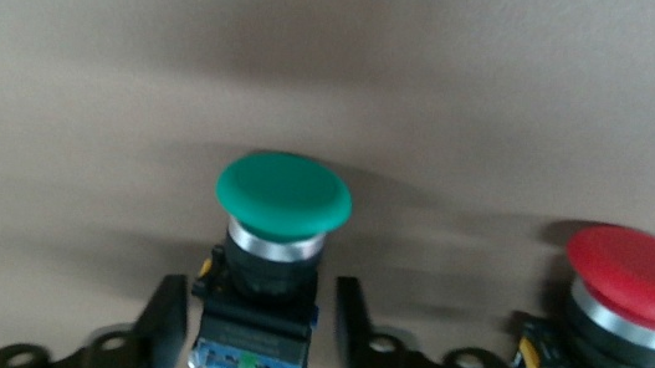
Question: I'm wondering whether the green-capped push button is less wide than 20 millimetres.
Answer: Nope.

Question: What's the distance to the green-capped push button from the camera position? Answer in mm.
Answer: 132 millimetres.

